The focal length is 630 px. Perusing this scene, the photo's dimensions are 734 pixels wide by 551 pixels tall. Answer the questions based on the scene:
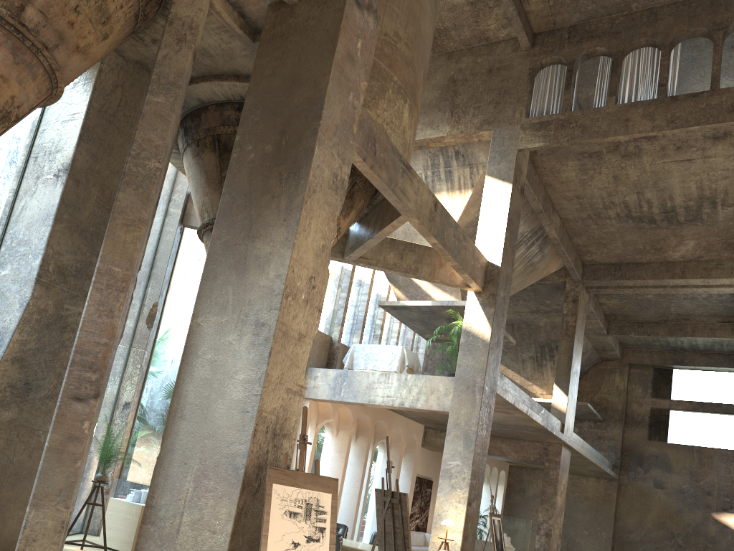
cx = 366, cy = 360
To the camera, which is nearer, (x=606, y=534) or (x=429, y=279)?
(x=429, y=279)

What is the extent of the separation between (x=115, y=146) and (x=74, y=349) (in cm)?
365

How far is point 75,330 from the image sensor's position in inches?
309

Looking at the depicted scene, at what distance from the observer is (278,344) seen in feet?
18.5

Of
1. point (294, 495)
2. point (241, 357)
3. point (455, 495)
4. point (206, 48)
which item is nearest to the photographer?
point (294, 495)

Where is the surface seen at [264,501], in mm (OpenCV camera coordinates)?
(-827, 1142, 5102)

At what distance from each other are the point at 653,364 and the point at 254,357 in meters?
24.2

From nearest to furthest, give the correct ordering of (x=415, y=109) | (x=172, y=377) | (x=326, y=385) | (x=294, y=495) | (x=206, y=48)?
1. (x=294, y=495)
2. (x=206, y=48)
3. (x=415, y=109)
4. (x=326, y=385)
5. (x=172, y=377)

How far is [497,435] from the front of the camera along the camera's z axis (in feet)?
61.9

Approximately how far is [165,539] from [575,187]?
508 inches

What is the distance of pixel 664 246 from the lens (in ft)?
56.0

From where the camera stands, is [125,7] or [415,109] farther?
[415,109]

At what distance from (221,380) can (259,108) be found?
2906 millimetres

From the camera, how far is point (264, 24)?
270 inches

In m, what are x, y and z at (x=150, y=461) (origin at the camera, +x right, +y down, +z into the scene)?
(-16.26, 7.59, 47.40)

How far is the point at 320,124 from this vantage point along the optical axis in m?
6.04

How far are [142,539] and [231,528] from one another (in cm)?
104

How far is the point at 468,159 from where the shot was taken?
1411 cm

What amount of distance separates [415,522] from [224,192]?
50.9 feet

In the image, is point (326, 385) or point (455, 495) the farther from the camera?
point (326, 385)

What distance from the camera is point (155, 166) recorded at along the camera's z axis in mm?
6169

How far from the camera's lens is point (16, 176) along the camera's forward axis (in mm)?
32249

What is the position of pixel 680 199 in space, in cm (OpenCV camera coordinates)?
(730, -375, 1467)
